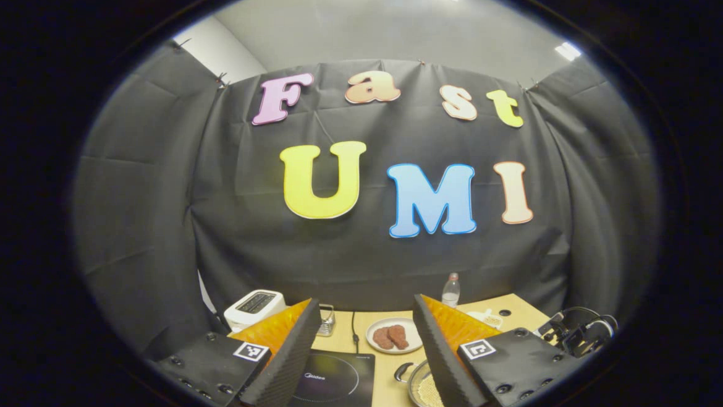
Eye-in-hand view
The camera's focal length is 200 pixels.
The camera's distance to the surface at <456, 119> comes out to 729 mm.
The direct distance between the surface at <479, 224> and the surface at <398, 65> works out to 975 mm.
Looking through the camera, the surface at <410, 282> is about 713 mm away.
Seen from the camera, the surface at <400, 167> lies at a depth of 711 mm.
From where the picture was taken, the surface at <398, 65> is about 790 mm away.
